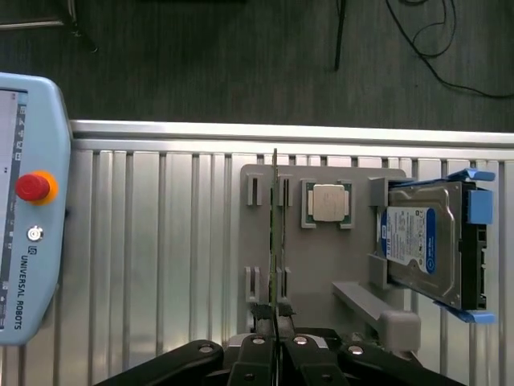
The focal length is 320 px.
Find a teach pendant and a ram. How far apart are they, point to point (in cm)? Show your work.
Teach pendant: pixel (28, 208), depth ≈ 34.3 cm
Ram: pixel (275, 233), depth ≈ 37.6 cm
Offset in the image plane ≈ 27.4 cm
Depth offset = 37.6 - 34.3 = 3.3 cm
Distance = √(offset in the image plane² + depth offset²) = √(27.4² + 3.3²) = 27.6 cm
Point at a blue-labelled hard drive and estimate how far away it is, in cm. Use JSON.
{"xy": [421, 240], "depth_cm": 29.4}
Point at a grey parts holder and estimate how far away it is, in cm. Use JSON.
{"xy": [321, 277], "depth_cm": 38.6}
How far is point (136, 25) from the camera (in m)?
1.224
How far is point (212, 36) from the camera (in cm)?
124.4
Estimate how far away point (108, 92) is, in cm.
120.4
